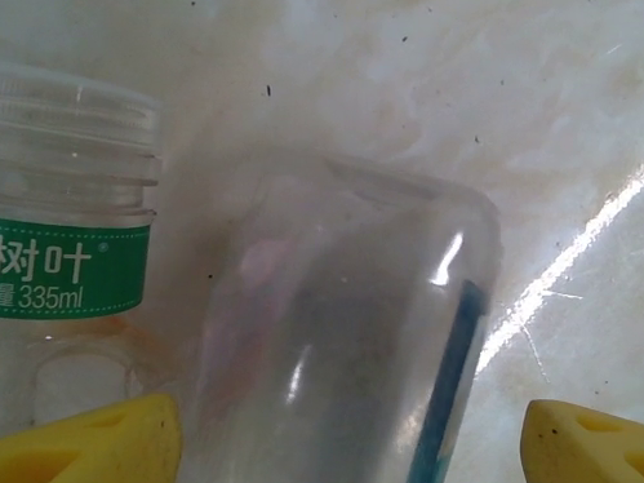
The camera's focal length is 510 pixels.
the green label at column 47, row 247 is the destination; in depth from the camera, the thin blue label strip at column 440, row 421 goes closer
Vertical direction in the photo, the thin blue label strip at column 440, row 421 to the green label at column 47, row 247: up.
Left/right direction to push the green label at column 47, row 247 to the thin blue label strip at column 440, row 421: right.
